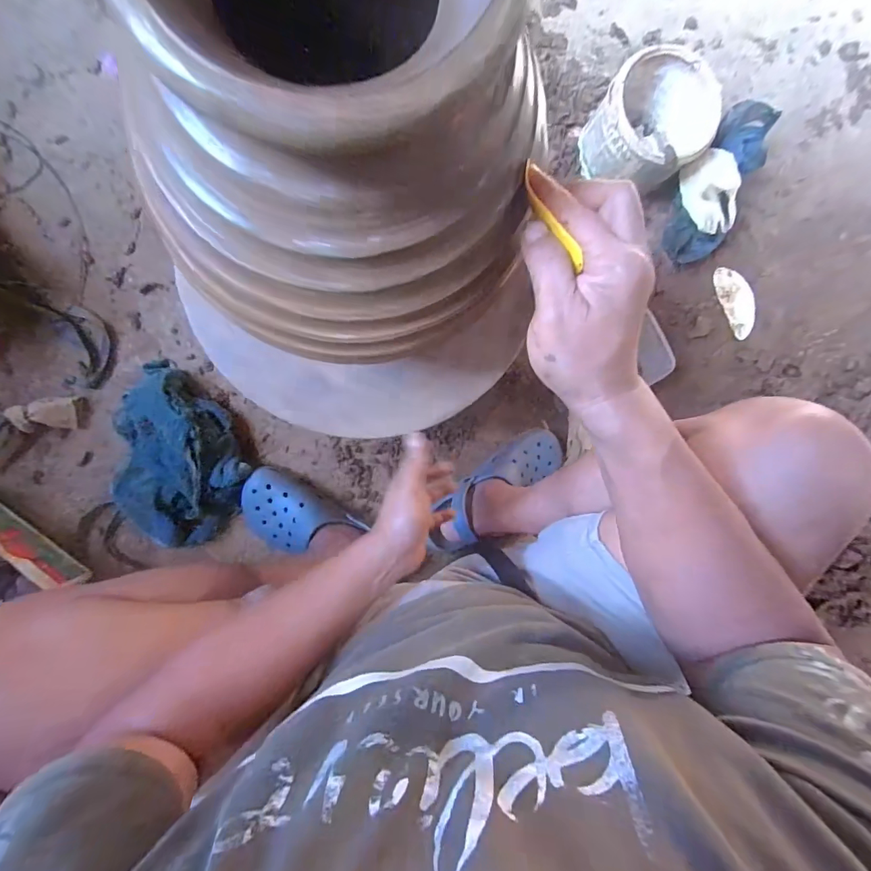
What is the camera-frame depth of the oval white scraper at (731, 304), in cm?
82.3
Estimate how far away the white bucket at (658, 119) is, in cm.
72.3
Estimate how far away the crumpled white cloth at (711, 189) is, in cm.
71.7
